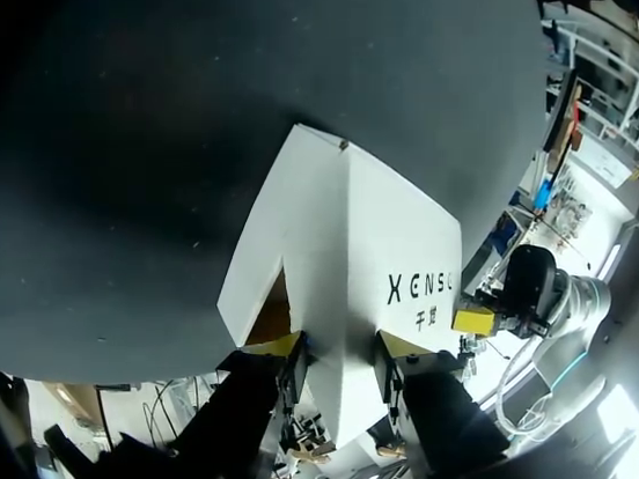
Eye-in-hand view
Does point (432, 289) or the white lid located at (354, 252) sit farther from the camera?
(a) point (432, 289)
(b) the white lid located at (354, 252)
a
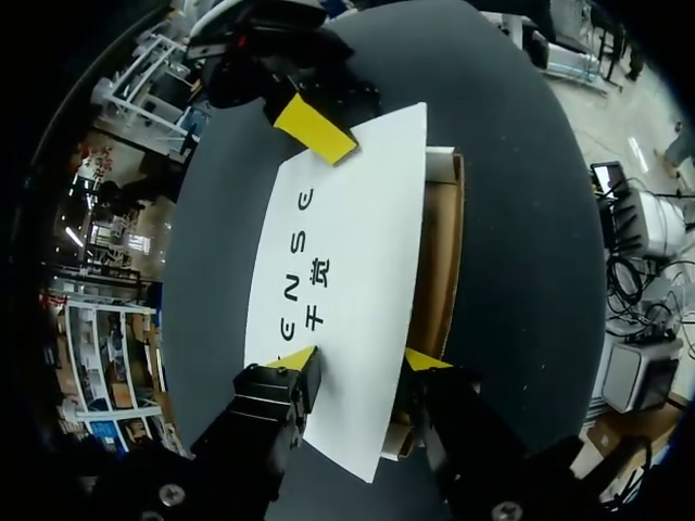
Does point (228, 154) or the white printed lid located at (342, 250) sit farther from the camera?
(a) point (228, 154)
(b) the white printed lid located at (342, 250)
a
